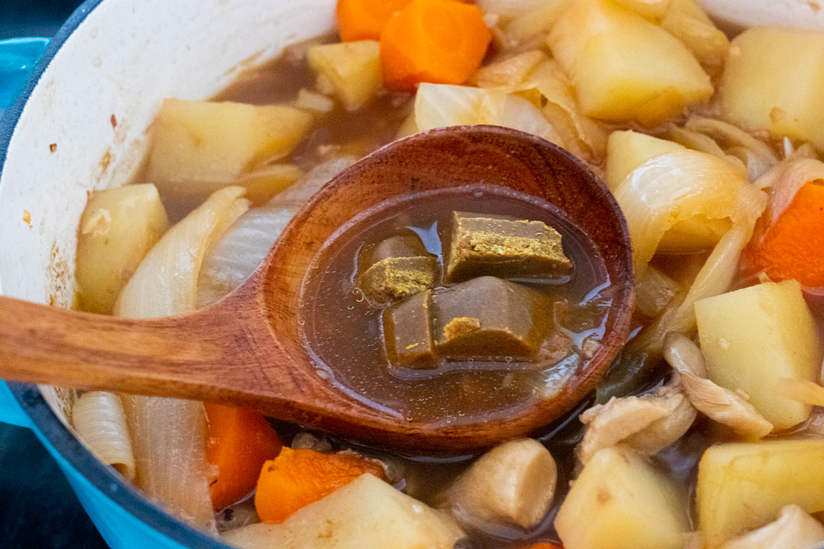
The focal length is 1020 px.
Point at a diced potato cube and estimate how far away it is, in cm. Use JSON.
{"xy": [220, 140], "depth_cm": 29.0}
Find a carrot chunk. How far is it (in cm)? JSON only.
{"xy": [305, 480], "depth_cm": 22.6}
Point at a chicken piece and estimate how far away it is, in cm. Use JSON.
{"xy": [506, 486], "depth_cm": 22.1}
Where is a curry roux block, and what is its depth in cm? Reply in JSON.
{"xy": [502, 248], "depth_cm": 24.3}
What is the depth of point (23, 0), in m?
0.328
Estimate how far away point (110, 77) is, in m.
0.269
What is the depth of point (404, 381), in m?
0.239
